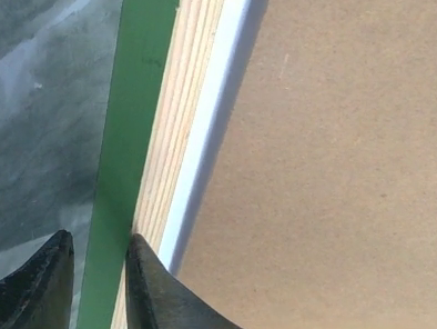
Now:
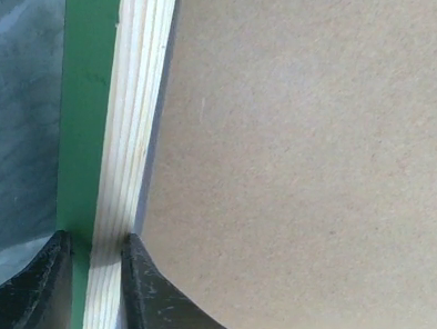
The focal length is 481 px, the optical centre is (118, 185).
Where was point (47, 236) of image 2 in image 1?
[90, 215]
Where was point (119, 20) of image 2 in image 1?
[179, 6]
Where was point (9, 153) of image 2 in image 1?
[68, 128]
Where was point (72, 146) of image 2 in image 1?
[126, 124]
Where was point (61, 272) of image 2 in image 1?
on the gripper
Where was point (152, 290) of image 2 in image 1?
on the gripper
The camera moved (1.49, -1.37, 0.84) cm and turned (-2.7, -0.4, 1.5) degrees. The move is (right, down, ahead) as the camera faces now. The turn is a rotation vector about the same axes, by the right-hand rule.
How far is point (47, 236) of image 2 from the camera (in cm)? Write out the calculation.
In image 1: (90, 215)
Lens distortion: small
With the camera's turn undone = (90, 215) rotated by (2.7, 0.4, -1.5) degrees = (94, 193)
Shift in x = 94 − 47 = 47 px
Pixels from centre = 94 − 118 = -24 px
Depth = (focal length × move right − pixels from centre × move ahead) / shift = (481 × 1.49 − (-24) × 0.84) / 47 = (716.69 − (-20.16)) / 47 = 736.85 / 47 = 15.7 cm
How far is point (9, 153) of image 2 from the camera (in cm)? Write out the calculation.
In image 1: (68, 128)
Lens distortion: small
With the camera's turn undone = (68, 128) rotated by (2.7, 0.4, -1.5) degrees = (69, 106)
Shift in x = 69 − 9 = 60 px
Pixels from centre = 69 − 118 = -49 px
Depth = (focal length × move right − pixels from centre × move ahead) / shift = (481 × 1.49 − (-49) × 0.84) / 60 = (716.69 − (-41.16)) / 60 = 757.85 / 60 = 12.6 cm
